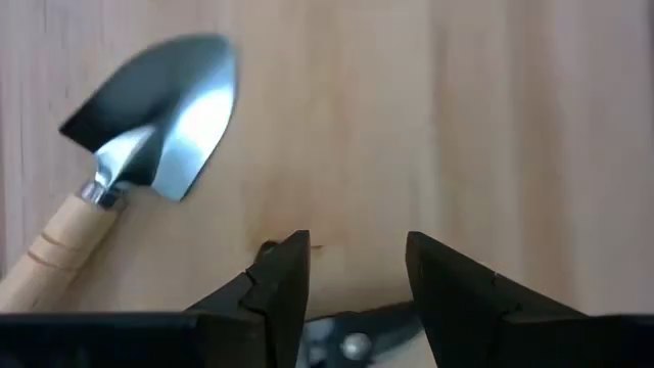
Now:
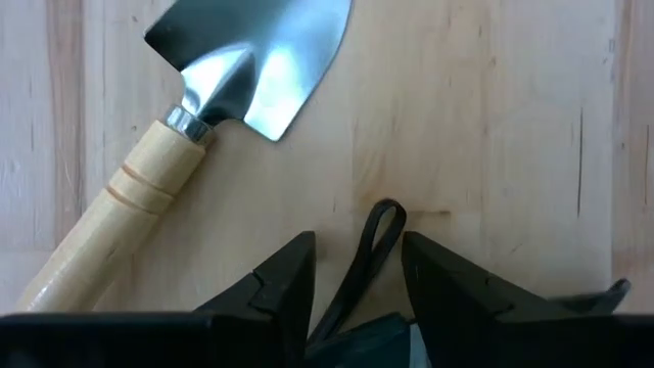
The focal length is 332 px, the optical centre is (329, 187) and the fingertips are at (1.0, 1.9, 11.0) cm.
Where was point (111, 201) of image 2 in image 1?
[32, 264]
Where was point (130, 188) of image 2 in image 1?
[49, 252]
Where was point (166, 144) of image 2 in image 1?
[81, 214]
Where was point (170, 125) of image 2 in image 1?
[84, 197]
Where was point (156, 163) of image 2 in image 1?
[73, 229]
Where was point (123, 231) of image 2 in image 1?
[43, 287]
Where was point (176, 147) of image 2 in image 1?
[90, 215]
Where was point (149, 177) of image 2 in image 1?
[67, 241]
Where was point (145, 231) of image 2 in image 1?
[64, 286]
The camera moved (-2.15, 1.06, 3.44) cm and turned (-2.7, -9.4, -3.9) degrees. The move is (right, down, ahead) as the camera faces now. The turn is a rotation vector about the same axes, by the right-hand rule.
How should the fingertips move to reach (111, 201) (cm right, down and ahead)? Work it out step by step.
Match in image 1: (32, 264)
Lens distortion: small
Corrected for the turn = (32, 264) rotated by (2.7, 9.4, 3.9) degrees = (117, 224)
Shift in y = 224 - 201 = 23 px
Pixels from centre = 224 - 187 = 37 px
Depth = (focal length * move down - pixels from centre * move ahead) / shift = (332 * 1.06 - 37 * 3.44) / 23 = (351.92 - 127.28) / 23 = 224.64 / 23 = 9.8 cm
Right of the camera = (x - centre x) * depth / focal length = (111 - 329) * 9.8 / 332 = -6.4 cm
Down from the camera = (y - centre y) * depth / focal length = (201 - 187) * 9.8 / 332 = 0.4 cm
From the fingertips = (right, down, depth) - fingertips = (-6.4, 0.4, 9.8) - (1.0, 1.9, 11.0) = (-7.4, -1.5, -1.2) cm
Would closing now pinch that exact spot? no
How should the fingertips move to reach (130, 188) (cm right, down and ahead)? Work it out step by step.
Match in image 1: (49, 252)
Lens distortion: small
Corrected for the turn = (49, 252) rotated by (2.7, 9.4, 3.9) degrees = (130, 214)
Shift in y = 214 - 188 = 26 px
Pixels from centre = 214 - 187 = 27 px
Depth = (focal length * move down - pixels from centre * move ahead) / shift = (332 * 1.06 - 27 * 3.44) / 26 = (351.92 - 92.88) / 26 = 259.04 / 26 = 10.0 cm
Right of the camera = (x - centre x) * depth / focal length = (130 - 329) * 10.0 / 332 = -6.0 cm
Down from the camera = (y - centre y) * depth / focal length = (188 - 187) * 10.0 / 332 = 0.0 cm
From the fingertips = (right, down, depth) - fingertips = (-6.0, 0.0, 10.0) - (1.0, 1.9, 11.0) = (-7.0, -1.9, -1.0) cm
Would closing now pinch that exact spot? no
